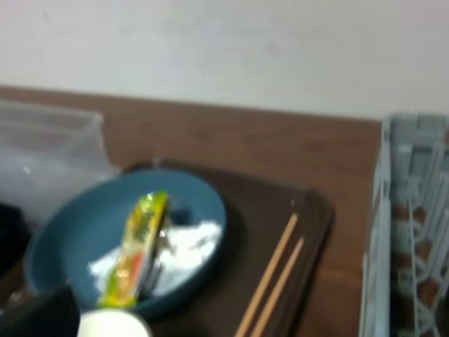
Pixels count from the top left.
From the hand camera's perspective, the tray near column 194, row 334 is offset from the gripper centerline by 19.4 centimetres down.
To grasp the tray near column 194, row 334, the jaws have to slide left.
